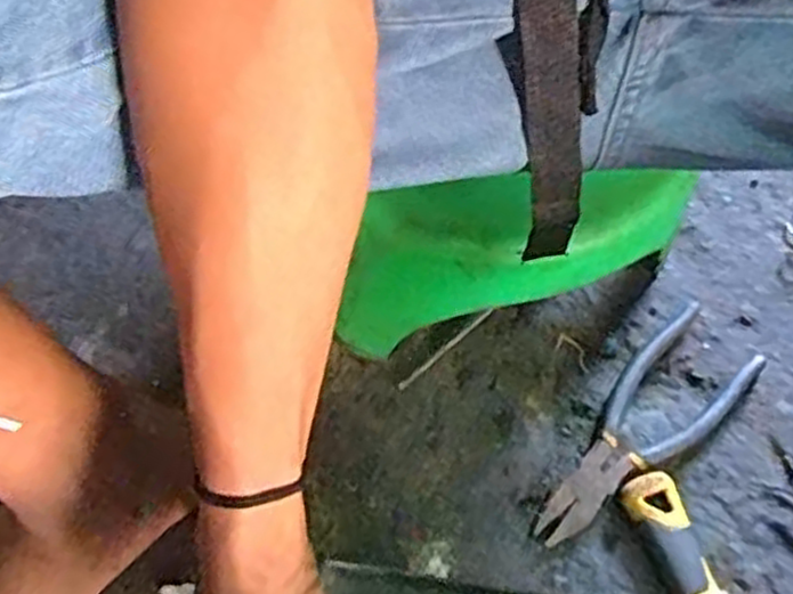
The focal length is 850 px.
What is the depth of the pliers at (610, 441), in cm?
55.9
